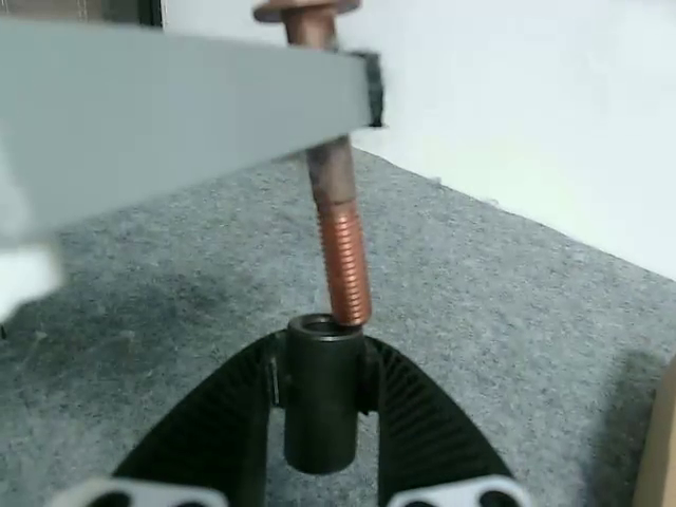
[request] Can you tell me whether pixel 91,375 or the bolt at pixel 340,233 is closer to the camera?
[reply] The bolt at pixel 340,233
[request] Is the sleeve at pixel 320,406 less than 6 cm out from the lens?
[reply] No
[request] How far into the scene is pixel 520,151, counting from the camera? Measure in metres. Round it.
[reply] Roughly 0.45 m
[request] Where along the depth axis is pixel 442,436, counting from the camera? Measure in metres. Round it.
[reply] Roughly 0.09 m
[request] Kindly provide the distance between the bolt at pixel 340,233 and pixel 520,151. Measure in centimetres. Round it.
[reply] Roughly 39 cm
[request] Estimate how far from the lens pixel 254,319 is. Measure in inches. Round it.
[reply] Roughly 12 in
